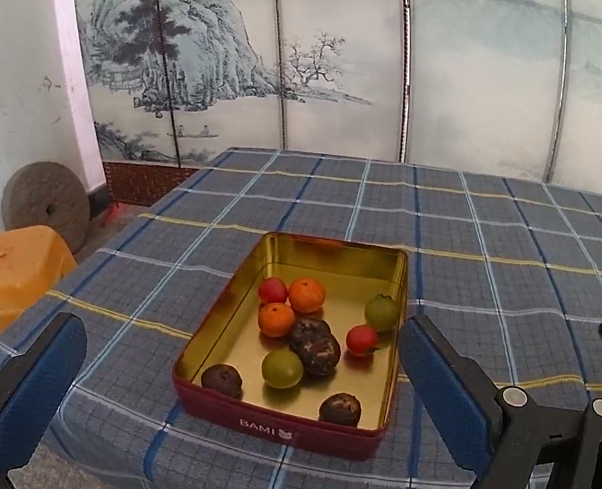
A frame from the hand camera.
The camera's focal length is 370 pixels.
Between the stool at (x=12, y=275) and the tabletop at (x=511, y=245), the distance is 0.994 metres.
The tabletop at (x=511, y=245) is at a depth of 0.513 metres.
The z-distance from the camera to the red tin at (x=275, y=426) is 0.258 metres.
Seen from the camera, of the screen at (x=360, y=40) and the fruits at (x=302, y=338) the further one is the screen.
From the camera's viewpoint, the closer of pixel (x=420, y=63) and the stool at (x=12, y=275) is the stool at (x=12, y=275).
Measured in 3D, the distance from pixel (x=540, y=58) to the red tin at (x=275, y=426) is 1.103 metres.
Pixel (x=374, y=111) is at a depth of 1.086 metres.
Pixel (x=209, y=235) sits 0.537 metres from the camera.
